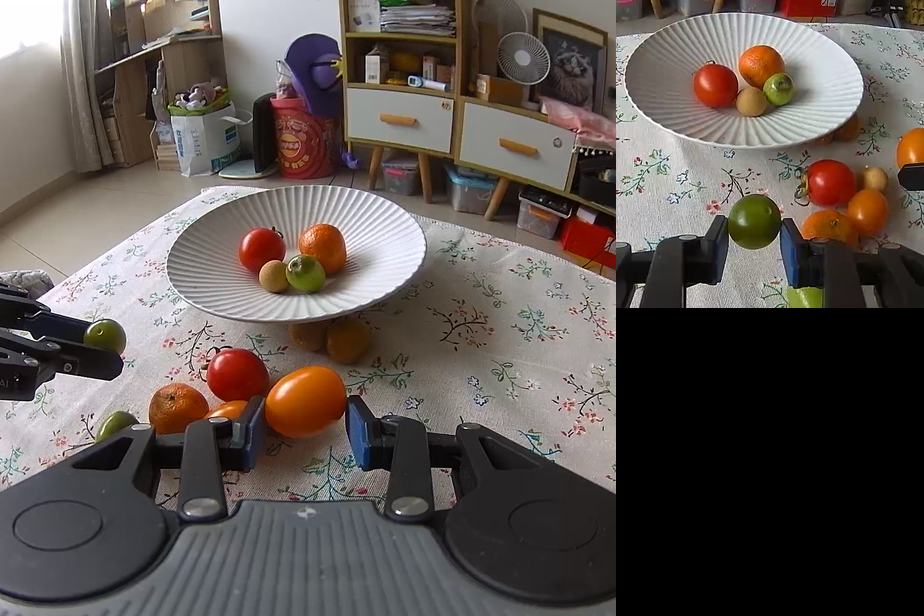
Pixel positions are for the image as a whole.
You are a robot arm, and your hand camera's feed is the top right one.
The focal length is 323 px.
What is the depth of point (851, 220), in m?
0.20
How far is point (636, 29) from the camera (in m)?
1.06
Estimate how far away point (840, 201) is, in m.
0.21
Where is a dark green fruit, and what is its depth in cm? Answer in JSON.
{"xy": [755, 221], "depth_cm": 14.2}
